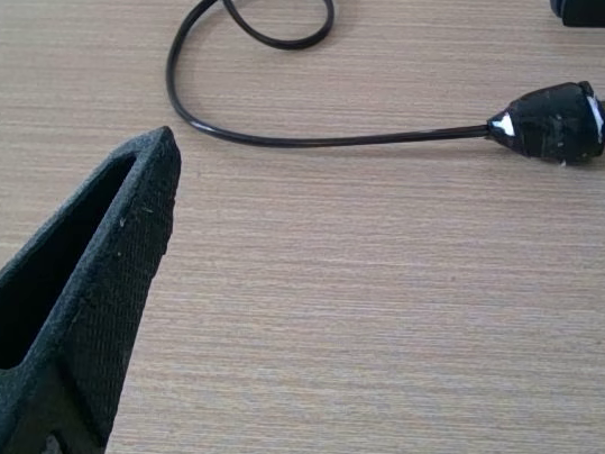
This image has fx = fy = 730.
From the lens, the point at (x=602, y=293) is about 23.0 centimeters away.
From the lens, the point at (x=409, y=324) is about 23.2 centimeters away.
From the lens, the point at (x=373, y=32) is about 34.2 centimeters away.
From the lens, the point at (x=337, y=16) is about 35.4 centimeters away.
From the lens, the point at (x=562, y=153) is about 26.2 centimeters away.
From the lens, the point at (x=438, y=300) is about 23.6 centimeters away.
